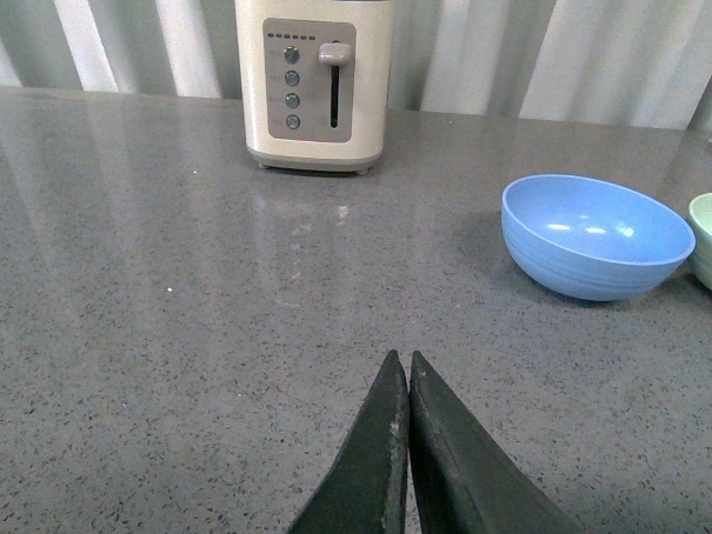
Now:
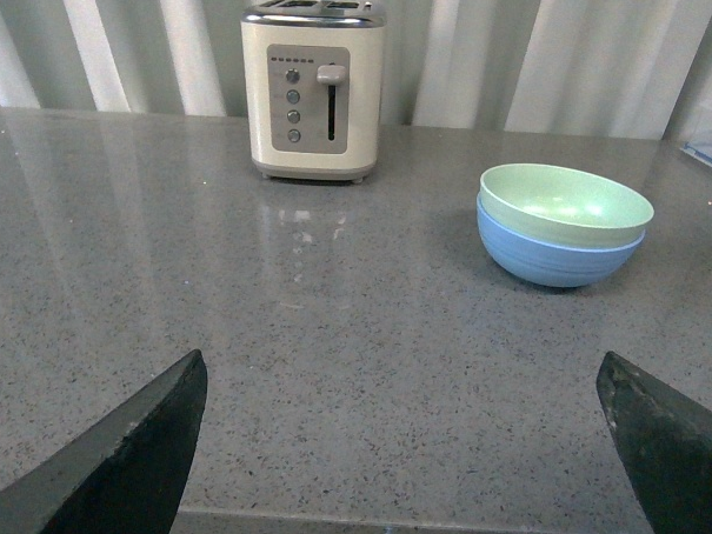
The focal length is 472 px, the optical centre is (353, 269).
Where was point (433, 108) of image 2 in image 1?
[443, 92]
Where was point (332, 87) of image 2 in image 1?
[335, 68]
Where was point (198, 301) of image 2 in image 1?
[181, 312]
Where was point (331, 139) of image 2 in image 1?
[333, 126]
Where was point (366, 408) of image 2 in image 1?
hidden
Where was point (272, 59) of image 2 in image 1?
[269, 35]
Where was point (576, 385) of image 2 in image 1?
[614, 421]
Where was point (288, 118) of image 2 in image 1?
[287, 102]
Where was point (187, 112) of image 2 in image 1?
[179, 93]
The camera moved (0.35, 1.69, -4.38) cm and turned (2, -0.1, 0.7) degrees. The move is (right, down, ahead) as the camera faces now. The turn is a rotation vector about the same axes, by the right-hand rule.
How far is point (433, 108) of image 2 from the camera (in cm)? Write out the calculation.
Match in image 1: (443, 92)
Lens distortion: small
Without the rotation = (443, 92) rotated by (-2, 0.1, -0.7) degrees = (441, 109)
Parallax in x = 441 − 433 = 8 px, too small to triangulate
Depth by eye ≈ 77.4 cm
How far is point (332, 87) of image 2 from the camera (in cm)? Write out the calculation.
Match in image 1: (335, 68)
Lens distortion: small
Without the rotation = (335, 68) rotated by (-2, 0.1, -0.7) degrees = (334, 87)
Parallax in x = 334 − 332 = 2 px, too small to triangulate
Depth by eye ≈ 48.1 cm
